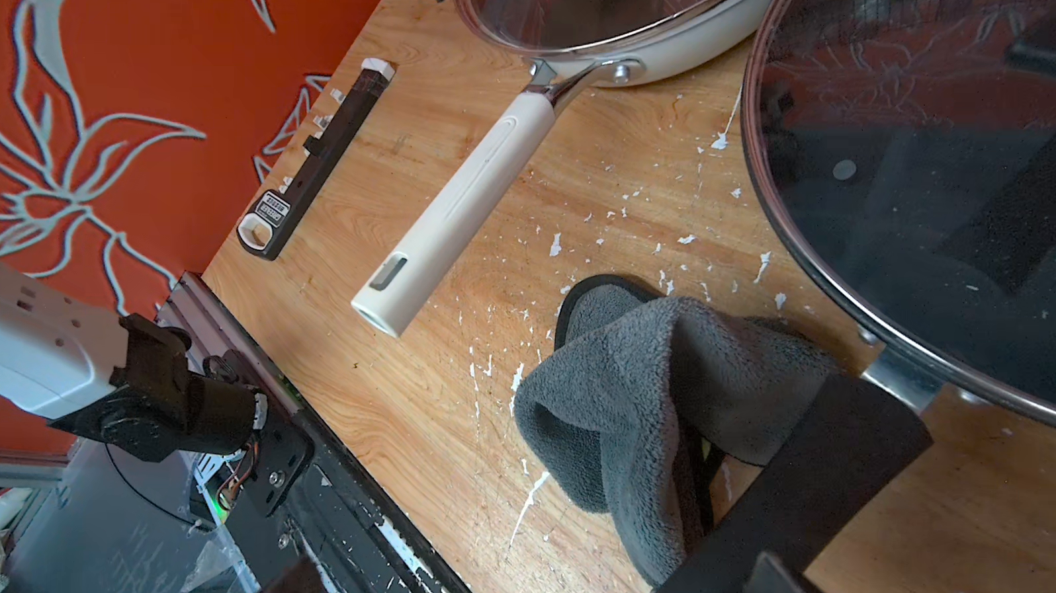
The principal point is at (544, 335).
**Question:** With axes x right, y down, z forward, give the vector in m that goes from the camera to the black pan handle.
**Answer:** 0.072, 0.072, 0.156

